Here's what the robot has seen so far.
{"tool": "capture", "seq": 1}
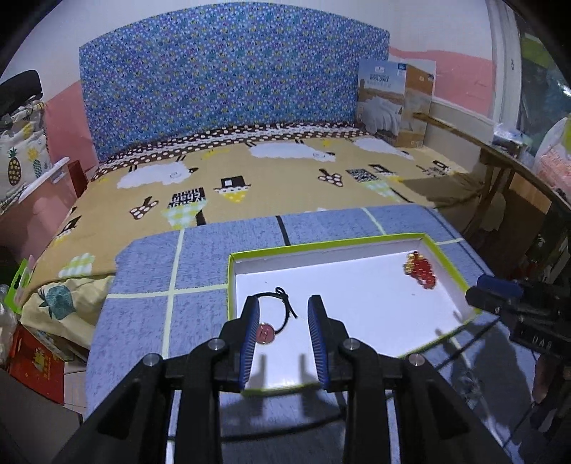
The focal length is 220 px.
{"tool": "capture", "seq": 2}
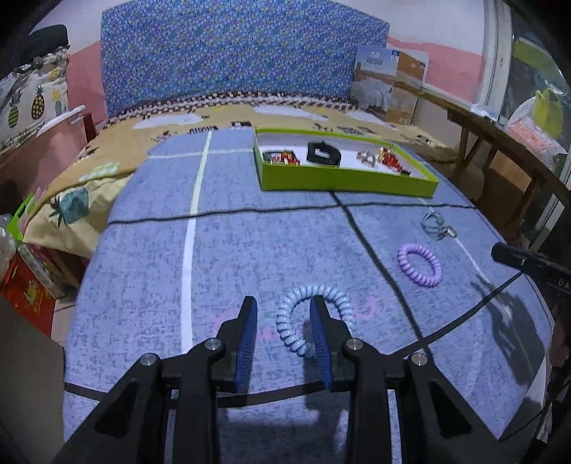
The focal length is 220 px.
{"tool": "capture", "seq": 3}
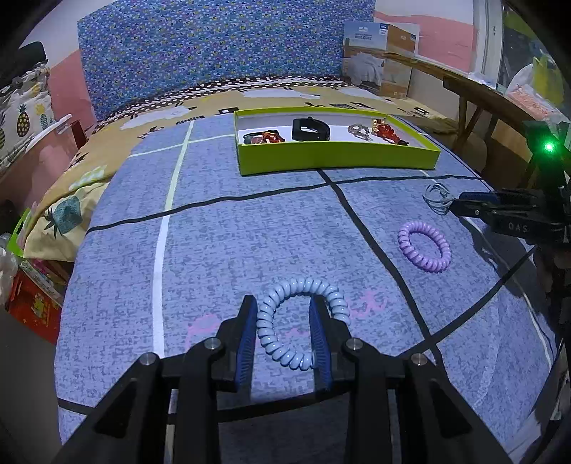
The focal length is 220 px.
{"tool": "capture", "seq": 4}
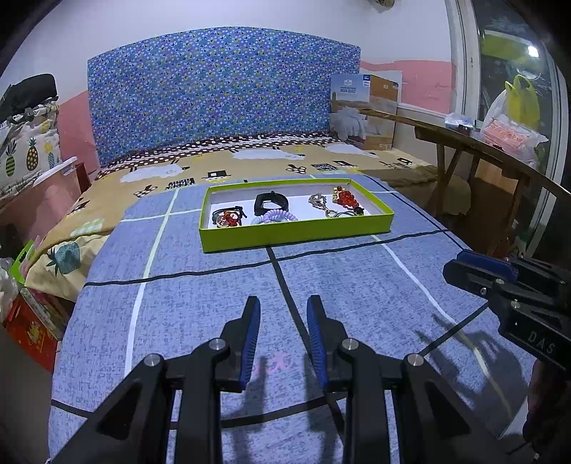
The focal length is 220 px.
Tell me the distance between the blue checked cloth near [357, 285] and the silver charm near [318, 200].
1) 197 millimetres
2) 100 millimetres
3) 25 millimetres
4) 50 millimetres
1)
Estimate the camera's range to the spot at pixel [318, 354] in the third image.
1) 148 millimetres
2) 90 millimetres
2)
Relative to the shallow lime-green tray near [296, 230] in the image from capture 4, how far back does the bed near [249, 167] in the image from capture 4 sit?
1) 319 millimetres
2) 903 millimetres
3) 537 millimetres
3)
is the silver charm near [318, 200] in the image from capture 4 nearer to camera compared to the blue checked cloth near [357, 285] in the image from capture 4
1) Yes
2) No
2)
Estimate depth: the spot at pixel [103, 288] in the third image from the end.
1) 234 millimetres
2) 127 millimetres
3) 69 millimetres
2)
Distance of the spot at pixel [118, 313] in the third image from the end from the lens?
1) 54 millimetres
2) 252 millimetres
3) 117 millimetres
3)
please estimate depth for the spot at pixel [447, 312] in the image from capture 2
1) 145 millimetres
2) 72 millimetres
1)
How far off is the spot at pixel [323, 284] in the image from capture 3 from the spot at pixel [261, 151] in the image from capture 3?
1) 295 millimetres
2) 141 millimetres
2)
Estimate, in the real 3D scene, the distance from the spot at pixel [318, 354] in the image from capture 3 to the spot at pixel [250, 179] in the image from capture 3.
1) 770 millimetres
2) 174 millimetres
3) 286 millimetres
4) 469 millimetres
2)
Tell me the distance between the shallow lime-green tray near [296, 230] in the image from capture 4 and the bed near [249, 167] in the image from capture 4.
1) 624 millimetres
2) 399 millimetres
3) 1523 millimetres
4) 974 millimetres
1)
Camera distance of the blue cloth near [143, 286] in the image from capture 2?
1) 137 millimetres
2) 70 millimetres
1)
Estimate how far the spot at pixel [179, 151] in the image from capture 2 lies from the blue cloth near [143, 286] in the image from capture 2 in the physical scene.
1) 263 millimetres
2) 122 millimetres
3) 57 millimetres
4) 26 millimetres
1)
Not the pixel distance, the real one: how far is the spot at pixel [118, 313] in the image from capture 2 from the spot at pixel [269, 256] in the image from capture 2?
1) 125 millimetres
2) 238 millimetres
1)
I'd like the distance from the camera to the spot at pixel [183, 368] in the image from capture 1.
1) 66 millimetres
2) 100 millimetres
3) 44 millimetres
1)
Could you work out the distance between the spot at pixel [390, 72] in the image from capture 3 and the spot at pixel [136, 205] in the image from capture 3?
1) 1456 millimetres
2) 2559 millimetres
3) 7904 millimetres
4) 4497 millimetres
1)
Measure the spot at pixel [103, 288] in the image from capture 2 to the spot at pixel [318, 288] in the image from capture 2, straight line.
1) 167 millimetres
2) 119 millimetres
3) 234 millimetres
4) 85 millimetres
1)
